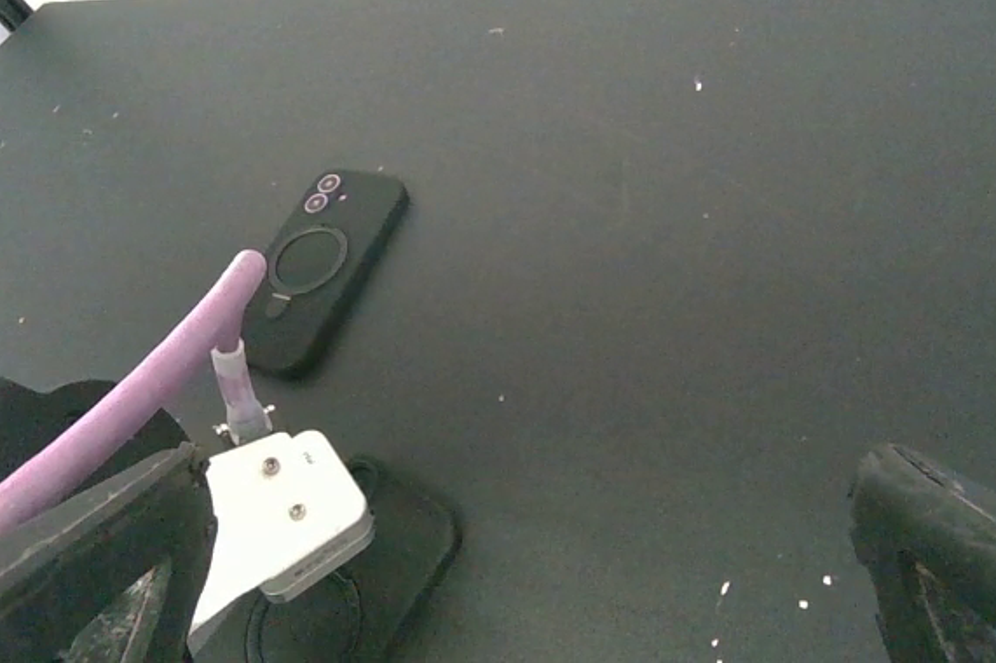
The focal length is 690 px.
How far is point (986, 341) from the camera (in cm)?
31.4
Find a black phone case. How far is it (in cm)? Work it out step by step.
Position in the image: (323, 253)
Opposite edges: (258, 367), (369, 173)
Size in the image = sqrt((369 - 258)^2 + (367 - 173)^2) = 224 px
Physical size: about 14.8 cm
Depth = focal length * physical size / size in the image = 690 * 14.8 / 224 = 45.6 cm
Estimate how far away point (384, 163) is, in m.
0.489
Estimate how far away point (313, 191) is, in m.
0.476
